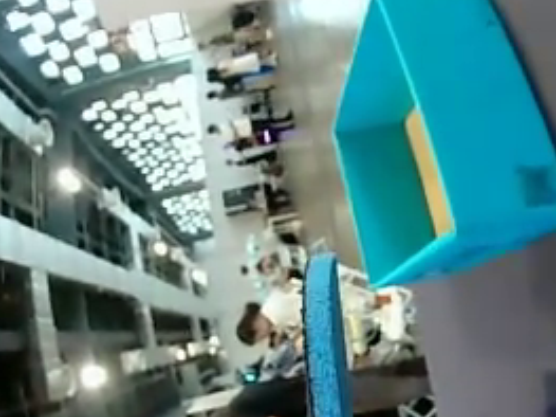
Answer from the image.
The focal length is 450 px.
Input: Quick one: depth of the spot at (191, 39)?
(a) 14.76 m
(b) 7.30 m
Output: (b)
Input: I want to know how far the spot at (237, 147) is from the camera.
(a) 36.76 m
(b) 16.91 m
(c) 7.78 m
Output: (c)
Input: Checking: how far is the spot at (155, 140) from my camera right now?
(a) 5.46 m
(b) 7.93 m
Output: (b)
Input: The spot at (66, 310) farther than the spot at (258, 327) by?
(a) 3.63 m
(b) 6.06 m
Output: (a)
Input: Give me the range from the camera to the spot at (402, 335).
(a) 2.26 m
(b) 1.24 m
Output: (a)
